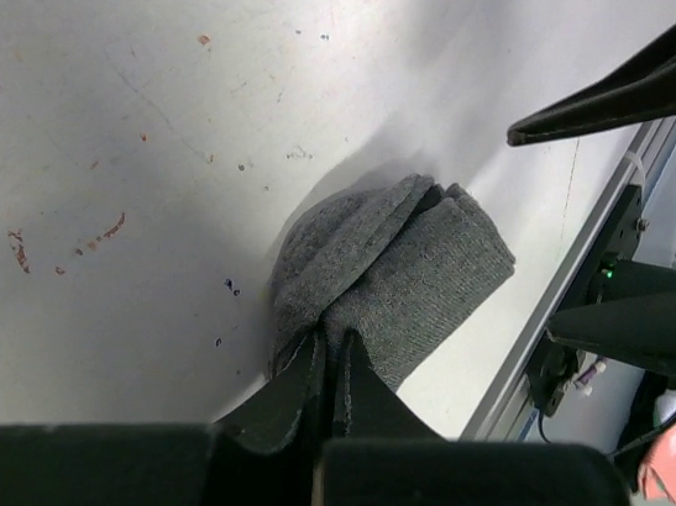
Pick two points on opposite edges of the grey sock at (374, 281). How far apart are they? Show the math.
Actual size ≈ 5.8 cm
Edges: (309, 215), (438, 345)
Size in the image = √((438 - 309)² + (345 - 215)²) = 183 px
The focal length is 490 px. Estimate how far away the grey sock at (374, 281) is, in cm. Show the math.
Distance = focal length · actual size / size in the image = 490 · 5.8 / 183 = 15.5 cm
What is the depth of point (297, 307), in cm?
13.9
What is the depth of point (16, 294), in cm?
9.8
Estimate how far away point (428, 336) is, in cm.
15.0
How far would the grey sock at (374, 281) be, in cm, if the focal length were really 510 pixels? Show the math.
Distance = focal length · actual size / size in the image = 510 · 5.8 / 183 = 16.2 cm
